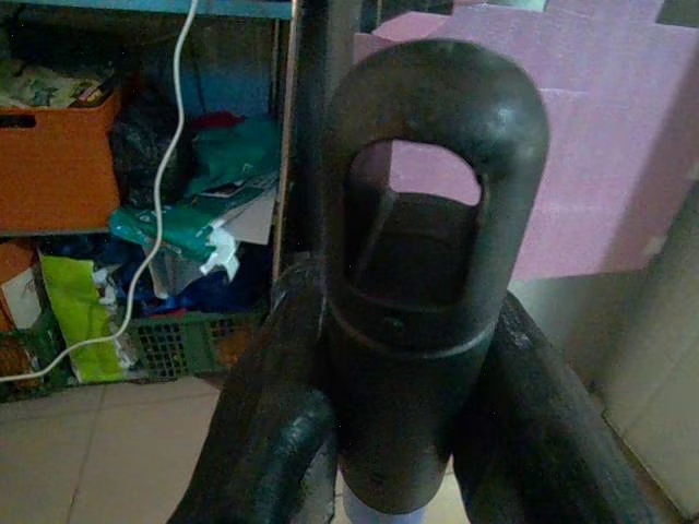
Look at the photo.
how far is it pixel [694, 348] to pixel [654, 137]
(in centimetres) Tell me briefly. As the crow flies, pixel [694, 348] to pixel [654, 137] is 40.5 cm.
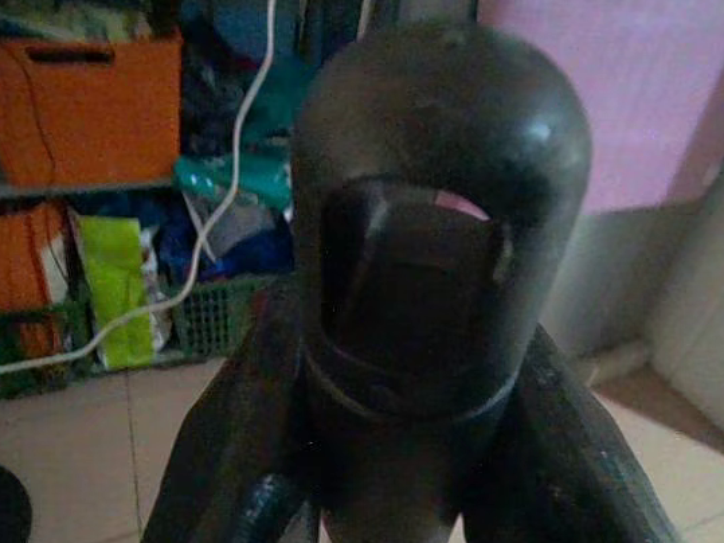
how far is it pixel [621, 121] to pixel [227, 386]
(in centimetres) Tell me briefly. As the crow flies, pixel [621, 121] to pixel [227, 386] is 85.6 cm.
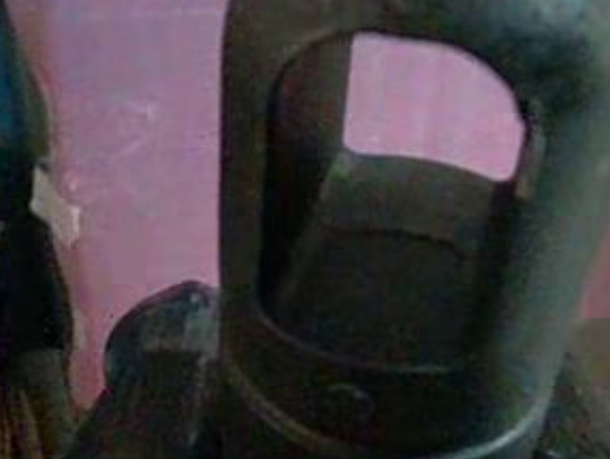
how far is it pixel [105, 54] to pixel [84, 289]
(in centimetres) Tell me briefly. As the crow flies, pixel [105, 54] to pixel [84, 289] is 16.2 cm.
